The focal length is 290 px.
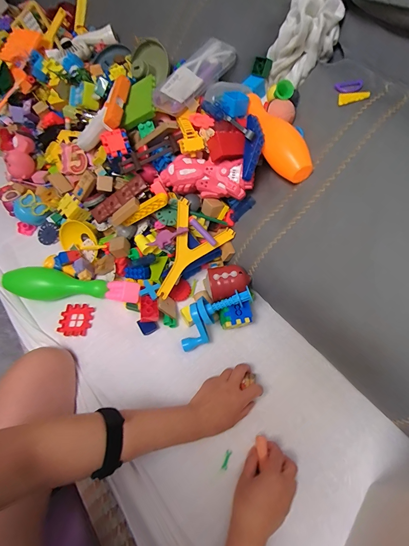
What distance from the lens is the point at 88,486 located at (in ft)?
1.509

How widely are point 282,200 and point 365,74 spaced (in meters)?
0.256

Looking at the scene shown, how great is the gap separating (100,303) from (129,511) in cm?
33.6

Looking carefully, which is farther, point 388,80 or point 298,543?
point 388,80

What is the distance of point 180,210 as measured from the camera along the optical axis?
0.545 m

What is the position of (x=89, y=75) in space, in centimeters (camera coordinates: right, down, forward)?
(-25.8, -44.3, 66.3)

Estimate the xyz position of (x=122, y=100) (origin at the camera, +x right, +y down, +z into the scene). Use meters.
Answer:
(-0.159, -0.333, 0.570)

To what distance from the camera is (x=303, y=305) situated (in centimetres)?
48.7

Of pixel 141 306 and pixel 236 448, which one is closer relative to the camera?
pixel 236 448

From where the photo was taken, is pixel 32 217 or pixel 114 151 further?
pixel 32 217

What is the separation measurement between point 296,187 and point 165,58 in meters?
0.357

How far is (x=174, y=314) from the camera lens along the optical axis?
1.837 feet

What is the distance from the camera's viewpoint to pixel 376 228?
436 millimetres

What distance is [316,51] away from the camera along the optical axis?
0.538 meters

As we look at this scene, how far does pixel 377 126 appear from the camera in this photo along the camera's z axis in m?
0.468

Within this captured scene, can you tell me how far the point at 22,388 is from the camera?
0.474 metres

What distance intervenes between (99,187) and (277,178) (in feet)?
1.135

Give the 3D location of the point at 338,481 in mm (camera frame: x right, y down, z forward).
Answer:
(205, 320, 452)

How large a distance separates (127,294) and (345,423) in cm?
42.8

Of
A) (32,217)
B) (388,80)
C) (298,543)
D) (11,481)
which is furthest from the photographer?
(32,217)

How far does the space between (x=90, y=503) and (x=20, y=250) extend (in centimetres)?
51.8

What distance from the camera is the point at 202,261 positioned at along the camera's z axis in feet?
1.876

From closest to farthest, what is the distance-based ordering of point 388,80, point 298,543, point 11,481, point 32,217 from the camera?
point 11,481
point 298,543
point 388,80
point 32,217
